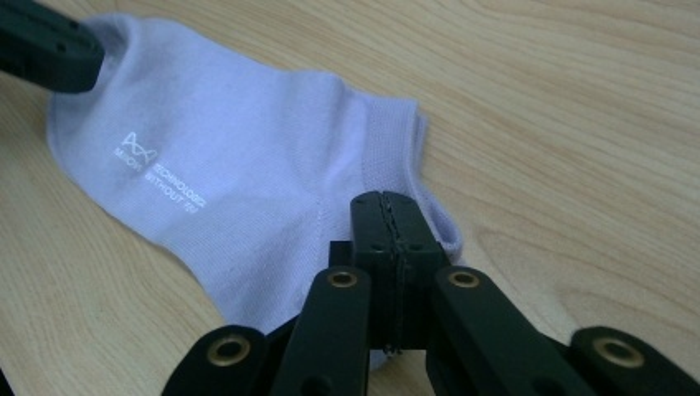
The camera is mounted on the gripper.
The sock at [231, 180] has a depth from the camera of 0.118 m.
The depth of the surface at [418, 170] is 0.114 m.
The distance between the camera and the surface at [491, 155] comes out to 0.126 m.
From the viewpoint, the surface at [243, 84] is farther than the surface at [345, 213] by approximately 0.042 m.
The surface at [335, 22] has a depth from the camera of 0.167 m.
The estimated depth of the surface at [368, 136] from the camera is 0.118 m.
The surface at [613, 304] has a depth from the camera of 0.101 m.
